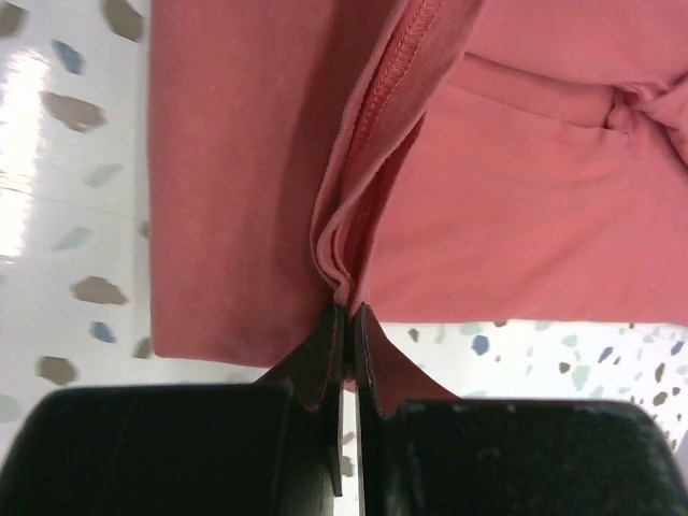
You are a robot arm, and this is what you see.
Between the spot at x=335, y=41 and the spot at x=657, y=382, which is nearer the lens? The spot at x=335, y=41
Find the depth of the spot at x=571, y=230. 26.3 cm
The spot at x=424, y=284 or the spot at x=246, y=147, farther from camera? The spot at x=424, y=284
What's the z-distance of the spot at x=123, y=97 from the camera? 16.2 cm
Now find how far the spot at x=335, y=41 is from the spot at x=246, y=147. 5.5 cm
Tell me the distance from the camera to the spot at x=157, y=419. 3.3 cm
